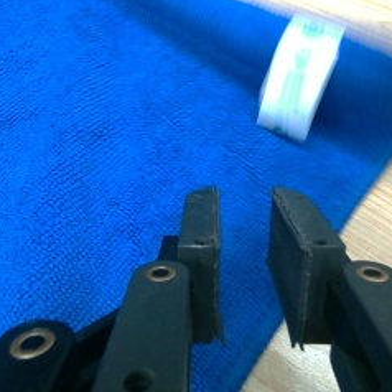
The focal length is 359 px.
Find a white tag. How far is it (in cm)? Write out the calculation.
Pixel: (300, 75)
Edges: (271, 64), (324, 85)
Span in pixels = √((324 - 271)² + (85 - 64)²) = 57 px
Real span ≈ 2.2 cm
Distance from the camera = focal length · real span / span in pixels = 359 · 2.2 / 57 = 13.9 cm
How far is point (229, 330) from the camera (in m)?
0.116
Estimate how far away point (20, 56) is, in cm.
16.7
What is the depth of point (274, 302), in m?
0.114
